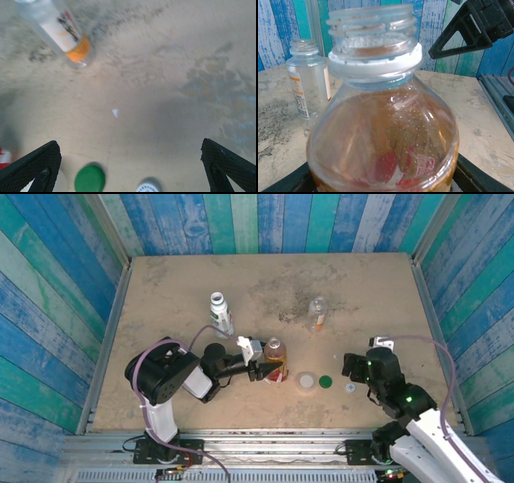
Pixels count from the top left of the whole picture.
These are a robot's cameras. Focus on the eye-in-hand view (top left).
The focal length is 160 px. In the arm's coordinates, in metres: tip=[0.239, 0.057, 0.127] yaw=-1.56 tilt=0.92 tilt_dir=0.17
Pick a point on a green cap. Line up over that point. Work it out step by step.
Green cap: pixel (89, 179)
Where the gripper would land: (150, 157)
Gap right in the picture ≈ -0.078 m
Gap up in the picture ≈ -0.026 m
Picture right, in the arm's axes = (cos(yaw), sin(yaw)) = (cos(-1.56), sin(-1.56)) = (0.011, -1.000)
Picture up, in the arm's axes = (-sin(yaw), cos(yaw)) = (1.000, 0.011)
Move = gap right * picture right + gap up * picture up = -0.078 * (0.011, -1.000) + (-0.026) * (1.000, 0.011) = (-0.027, 0.078) m
New position = tip + move = (0.239, 0.057) + (-0.027, 0.078) = (0.212, 0.135) m
Distance to move = sqrt((-0.027)^2 + 0.078^2) = 0.083 m
Lined up before moving (within 0.02 m)? 0.083 >= 0.02, so no
